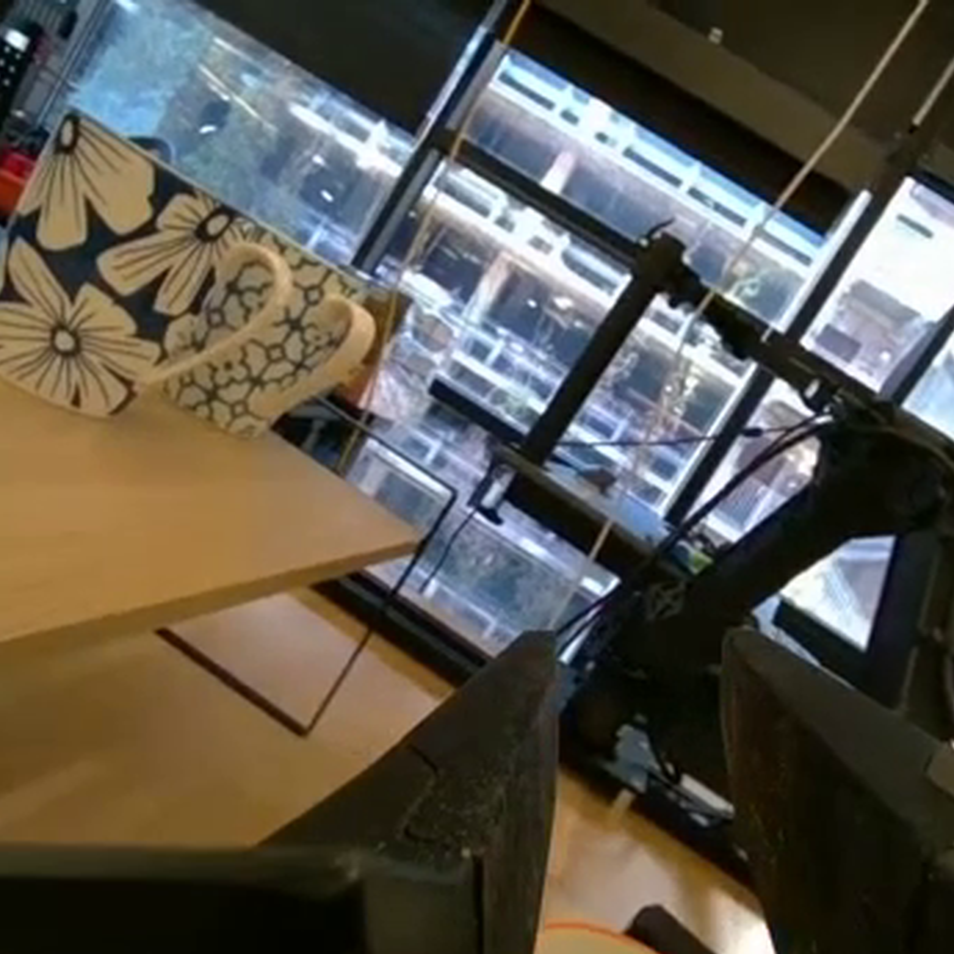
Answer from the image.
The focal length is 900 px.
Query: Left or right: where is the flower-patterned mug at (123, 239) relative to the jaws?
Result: left
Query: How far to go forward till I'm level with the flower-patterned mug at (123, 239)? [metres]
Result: 0.272
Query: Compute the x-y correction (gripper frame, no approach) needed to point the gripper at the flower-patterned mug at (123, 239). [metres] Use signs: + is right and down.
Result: -0.182, -0.035
